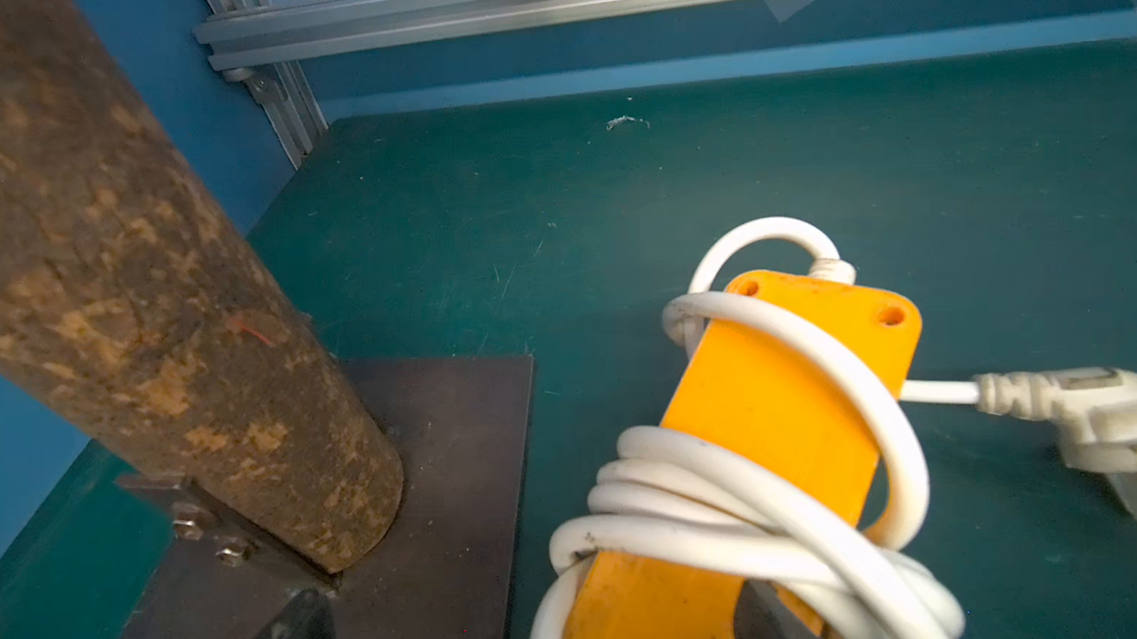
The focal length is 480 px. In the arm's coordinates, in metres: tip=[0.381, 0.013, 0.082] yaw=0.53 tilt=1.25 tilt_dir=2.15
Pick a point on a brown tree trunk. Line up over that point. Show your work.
Brown tree trunk: at (90, 237)
Going straight down, the gripper lands at: (534, 607)
Error right in the image ≈ -0.071 m
Error up in the image ≈ 0.039 m
Image right, in the arm's axes = (cos(yaw), sin(yaw)) = (cos(0.53), sin(0.53)) = (0.863, 0.506)
Image up, in the arm's axes = (-sin(yaw), cos(yaw)) = (-0.506, 0.863)
Move = error right × image right + error up × image up = -0.071 × (0.863, 0.506) + 0.039 × (-0.506, 0.863) = (-0.081, -0.002) m
New position = tip + move = (0.381, 0.013) + (-0.081, -0.002) = (0.300, 0.011) m
Distance to move = √((-0.081)² + (-0.002)²) = 0.081 m
Lined up already (within 0.02 m)? 0.081 ≥ 0.02, so no
